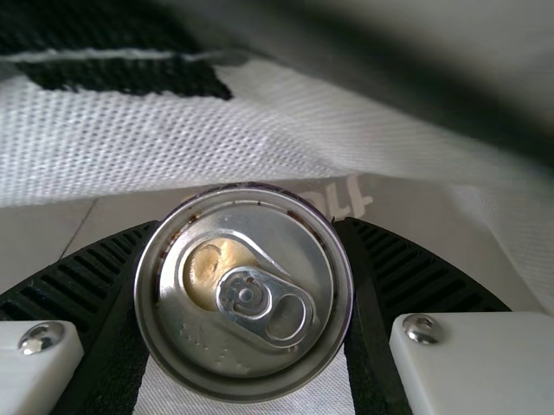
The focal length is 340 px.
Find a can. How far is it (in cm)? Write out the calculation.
Location: (243, 283)
Edge pixels: (140, 330), (346, 257)
Apparent size = sqrt((346 - 140)**2 + (330 - 257)**2) = 219 px
Real size ~ 5.4 cm
Depth = focal length * real size / apparent size = 340 * 5.4 / 219 = 8.4 cm
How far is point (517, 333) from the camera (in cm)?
6.2
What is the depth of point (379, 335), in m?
0.071
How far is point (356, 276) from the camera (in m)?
0.088
